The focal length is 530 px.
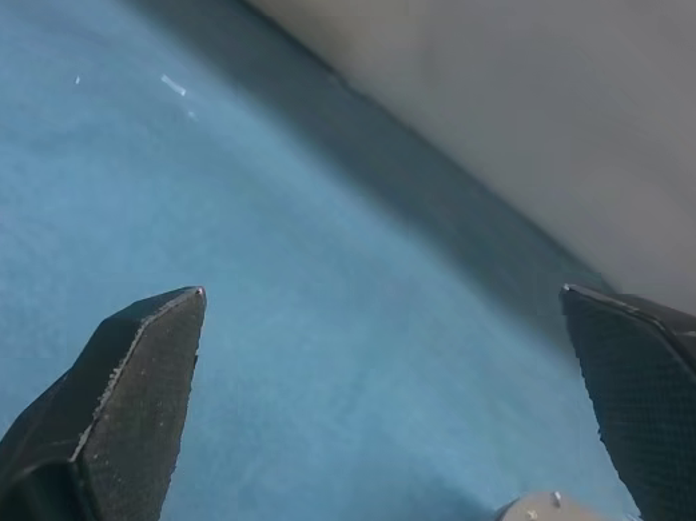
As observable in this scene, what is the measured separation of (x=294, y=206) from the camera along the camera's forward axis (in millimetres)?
271

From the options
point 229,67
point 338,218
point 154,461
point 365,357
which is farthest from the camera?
point 229,67

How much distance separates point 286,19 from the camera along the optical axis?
421 millimetres

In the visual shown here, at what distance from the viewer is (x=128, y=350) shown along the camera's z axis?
7.0cm

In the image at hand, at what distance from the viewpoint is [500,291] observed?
1.154 feet

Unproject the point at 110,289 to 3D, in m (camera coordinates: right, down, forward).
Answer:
(-0.077, 0.009, 0.167)

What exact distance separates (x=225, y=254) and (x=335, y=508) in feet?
0.343

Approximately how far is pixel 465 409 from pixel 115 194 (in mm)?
176

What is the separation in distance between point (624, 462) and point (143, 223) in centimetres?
17.1

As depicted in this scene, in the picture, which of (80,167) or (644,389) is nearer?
(644,389)

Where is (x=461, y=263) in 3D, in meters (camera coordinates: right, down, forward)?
(0.074, 0.002, 0.346)

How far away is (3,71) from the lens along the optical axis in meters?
0.207

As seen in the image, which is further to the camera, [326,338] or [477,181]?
[477,181]

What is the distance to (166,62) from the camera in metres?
0.296

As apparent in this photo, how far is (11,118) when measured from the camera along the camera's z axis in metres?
0.192

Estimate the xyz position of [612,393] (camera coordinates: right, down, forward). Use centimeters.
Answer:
(4.4, 2.2, 8.9)

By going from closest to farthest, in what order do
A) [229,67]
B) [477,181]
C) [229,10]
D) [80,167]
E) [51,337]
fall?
1. [51,337]
2. [80,167]
3. [229,67]
4. [229,10]
5. [477,181]

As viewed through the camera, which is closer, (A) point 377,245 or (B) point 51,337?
(B) point 51,337

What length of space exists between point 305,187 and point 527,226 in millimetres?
255

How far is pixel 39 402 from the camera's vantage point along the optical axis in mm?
63

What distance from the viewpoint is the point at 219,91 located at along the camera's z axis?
308mm

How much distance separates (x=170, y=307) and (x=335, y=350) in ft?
0.440

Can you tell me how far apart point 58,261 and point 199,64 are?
0.197m
